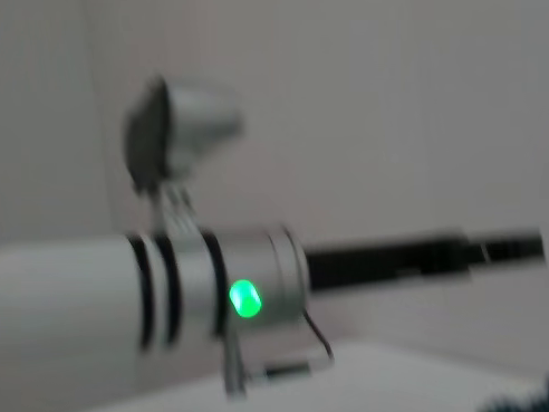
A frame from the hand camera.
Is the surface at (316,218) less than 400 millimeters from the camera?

no

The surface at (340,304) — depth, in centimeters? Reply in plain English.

In camera coordinates, the surface at (340,304) has a depth of 85.0 centimeters.

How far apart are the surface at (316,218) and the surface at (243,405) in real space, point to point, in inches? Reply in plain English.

The surface at (243,405) lies at a distance from the surface at (316,218) of about 11.3 inches.

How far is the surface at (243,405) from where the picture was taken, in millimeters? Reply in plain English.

The surface at (243,405) sits 631 millimeters from the camera.

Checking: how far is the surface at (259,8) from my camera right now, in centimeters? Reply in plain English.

The estimated depth of the surface at (259,8) from the camera is 86.8 centimeters.

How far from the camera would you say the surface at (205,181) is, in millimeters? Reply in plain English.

The estimated depth of the surface at (205,181) from the camera is 1111 millimeters.

